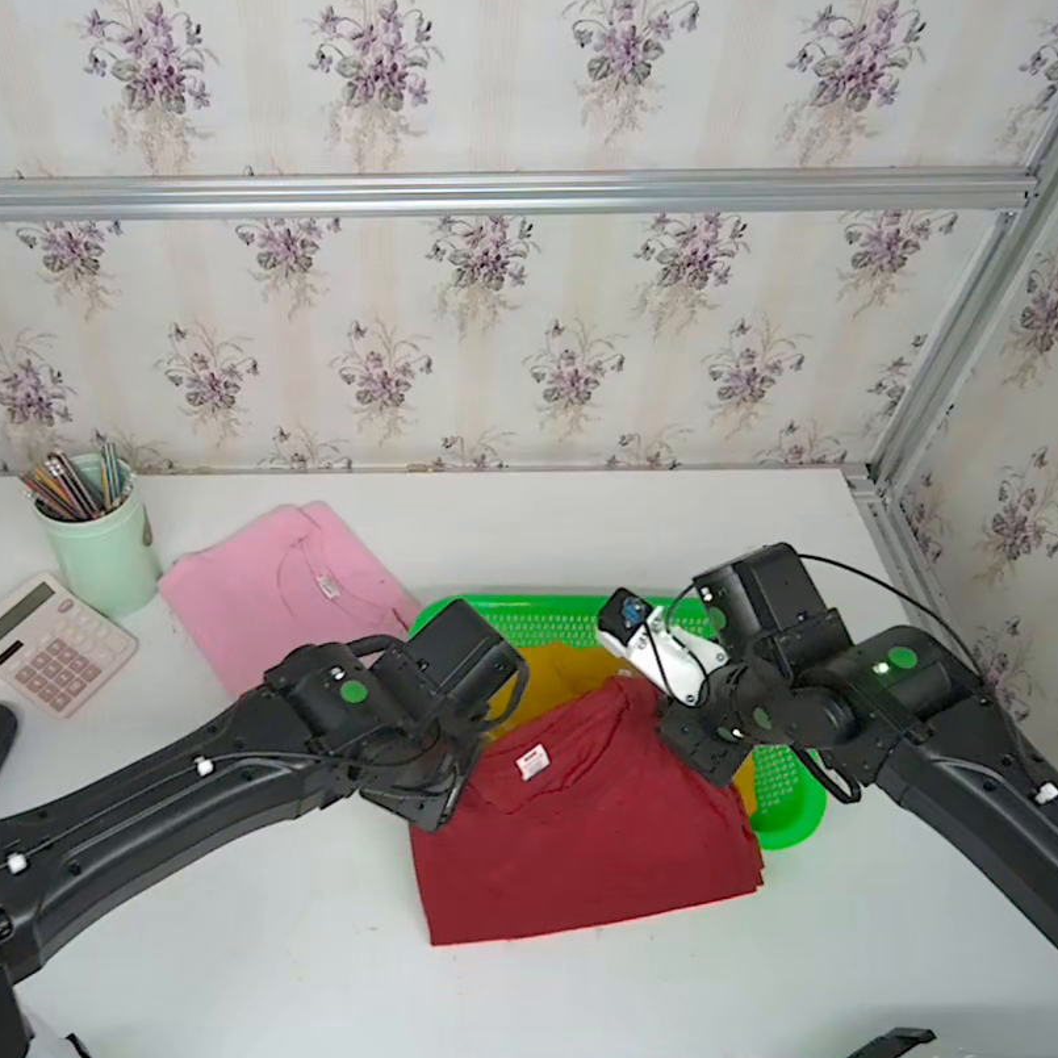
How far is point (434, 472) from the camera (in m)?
1.268
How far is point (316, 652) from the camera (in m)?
0.557
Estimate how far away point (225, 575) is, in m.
1.108
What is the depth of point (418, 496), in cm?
123.2
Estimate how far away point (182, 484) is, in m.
1.276
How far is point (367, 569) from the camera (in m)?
1.133
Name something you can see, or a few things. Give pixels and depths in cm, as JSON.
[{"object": "coloured pencils bunch", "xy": [61, 489], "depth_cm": 102.5}]
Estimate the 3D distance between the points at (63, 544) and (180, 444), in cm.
26.3
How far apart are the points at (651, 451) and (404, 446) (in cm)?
32.5
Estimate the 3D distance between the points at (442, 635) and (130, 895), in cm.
23.2
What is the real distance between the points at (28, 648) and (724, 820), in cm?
72.3
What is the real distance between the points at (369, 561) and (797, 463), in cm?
59.3
